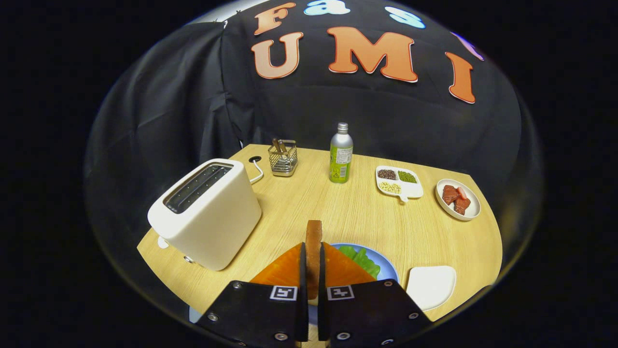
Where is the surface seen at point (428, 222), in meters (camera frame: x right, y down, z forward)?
(0.300, 0.126, 0.320)

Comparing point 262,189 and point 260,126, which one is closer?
point 262,189

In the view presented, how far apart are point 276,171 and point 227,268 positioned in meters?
0.370

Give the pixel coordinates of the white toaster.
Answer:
(207, 212)

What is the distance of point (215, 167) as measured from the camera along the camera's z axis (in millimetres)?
288

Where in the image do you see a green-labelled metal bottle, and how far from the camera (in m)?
(341, 153), 0.415 m

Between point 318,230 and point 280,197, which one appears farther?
point 280,197

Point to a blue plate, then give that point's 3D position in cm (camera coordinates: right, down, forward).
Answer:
(386,268), at (12.8, 17.6, 21.4)

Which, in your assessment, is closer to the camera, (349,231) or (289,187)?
(349,231)

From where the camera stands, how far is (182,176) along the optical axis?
2.122ft

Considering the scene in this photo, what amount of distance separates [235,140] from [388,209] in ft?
3.288

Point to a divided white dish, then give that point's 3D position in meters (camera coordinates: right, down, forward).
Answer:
(399, 182), at (0.271, 0.009, 0.450)

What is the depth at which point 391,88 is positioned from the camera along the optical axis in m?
0.465

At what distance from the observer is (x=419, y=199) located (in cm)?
39.7

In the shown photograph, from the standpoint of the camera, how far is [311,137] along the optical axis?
0.794 m

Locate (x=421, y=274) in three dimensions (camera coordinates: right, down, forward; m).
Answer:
(0.214, 0.213, 0.200)

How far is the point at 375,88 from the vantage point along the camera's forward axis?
493 millimetres

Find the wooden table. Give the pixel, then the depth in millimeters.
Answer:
[347, 212], 379 millimeters

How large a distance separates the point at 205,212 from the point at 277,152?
31.2cm

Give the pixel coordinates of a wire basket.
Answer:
(283,158)

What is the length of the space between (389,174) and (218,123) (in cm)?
97.6

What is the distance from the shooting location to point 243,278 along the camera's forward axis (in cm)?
22.9

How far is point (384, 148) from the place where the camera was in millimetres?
655
